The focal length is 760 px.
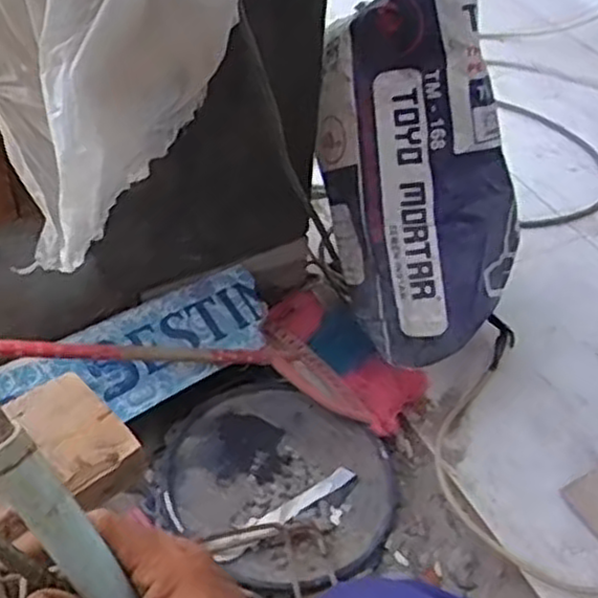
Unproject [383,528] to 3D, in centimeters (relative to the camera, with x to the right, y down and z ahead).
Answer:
(10.4, 28.2, 94.1)

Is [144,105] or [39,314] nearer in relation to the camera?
[144,105]

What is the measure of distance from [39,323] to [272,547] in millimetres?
404

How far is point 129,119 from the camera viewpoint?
61.9 centimetres

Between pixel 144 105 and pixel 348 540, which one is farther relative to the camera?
pixel 348 540

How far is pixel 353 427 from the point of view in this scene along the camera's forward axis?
1.027 metres

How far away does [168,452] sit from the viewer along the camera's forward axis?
3.218 feet

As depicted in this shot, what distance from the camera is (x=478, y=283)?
37.08 inches

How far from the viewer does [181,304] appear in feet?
3.457

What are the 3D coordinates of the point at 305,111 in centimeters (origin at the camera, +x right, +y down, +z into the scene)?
(0.8, -24.8, 99.9)

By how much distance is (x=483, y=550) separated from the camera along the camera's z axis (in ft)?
3.101

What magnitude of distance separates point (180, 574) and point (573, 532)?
752 mm

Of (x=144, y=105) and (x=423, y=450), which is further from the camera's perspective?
(x=423, y=450)

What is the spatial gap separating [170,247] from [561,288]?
644 millimetres

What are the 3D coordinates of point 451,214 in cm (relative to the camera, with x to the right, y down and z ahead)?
(18.5, -10.3, 92.8)

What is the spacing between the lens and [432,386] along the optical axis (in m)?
1.092

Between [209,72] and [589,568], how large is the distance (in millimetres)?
727

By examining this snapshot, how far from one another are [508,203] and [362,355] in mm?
345

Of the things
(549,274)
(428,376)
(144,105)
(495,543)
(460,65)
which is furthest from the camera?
(549,274)

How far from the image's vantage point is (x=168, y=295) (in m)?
1.059

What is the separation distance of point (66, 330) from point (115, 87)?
47.2 centimetres

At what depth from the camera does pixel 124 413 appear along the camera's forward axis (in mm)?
954

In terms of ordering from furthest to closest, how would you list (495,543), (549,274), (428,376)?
(549,274) → (428,376) → (495,543)
